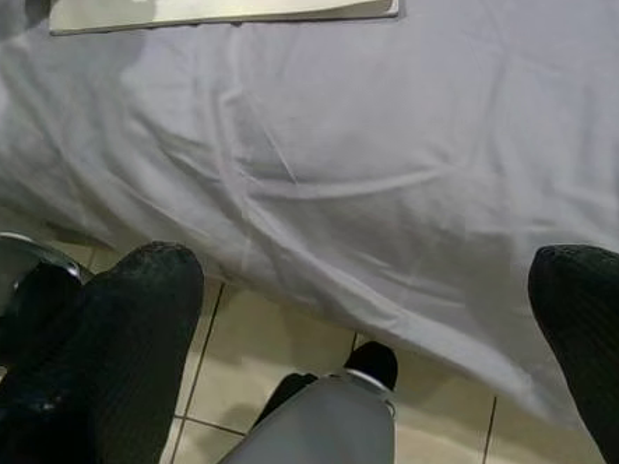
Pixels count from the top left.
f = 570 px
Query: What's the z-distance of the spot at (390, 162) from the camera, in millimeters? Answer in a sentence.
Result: I'd say 290 millimeters.
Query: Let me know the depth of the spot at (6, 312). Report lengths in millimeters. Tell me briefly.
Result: Around 396 millimeters.
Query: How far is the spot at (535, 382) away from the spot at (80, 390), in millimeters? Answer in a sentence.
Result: That's roughly 353 millimeters.
